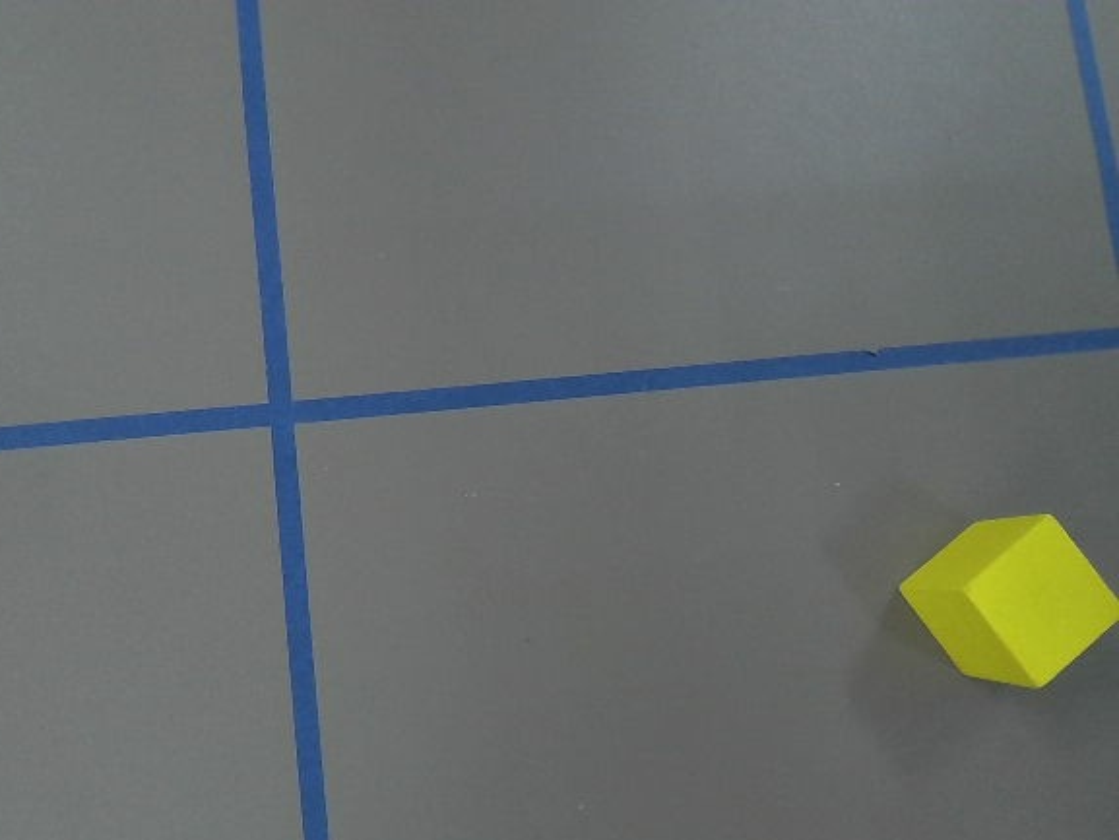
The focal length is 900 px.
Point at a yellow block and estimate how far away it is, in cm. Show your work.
Position in the image: (1013, 600)
Edges: (946, 653), (1079, 549)
Size in pixels = sqrt((1079 - 946)^2 + (653 - 549)^2) = 169 px
Real size: about 6.9 cm
Depth = focal length * real size / size in pixels = 900 * 6.9 / 169 = 36.7 cm
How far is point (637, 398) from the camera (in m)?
0.40
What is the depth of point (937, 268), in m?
0.42
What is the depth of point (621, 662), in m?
0.39
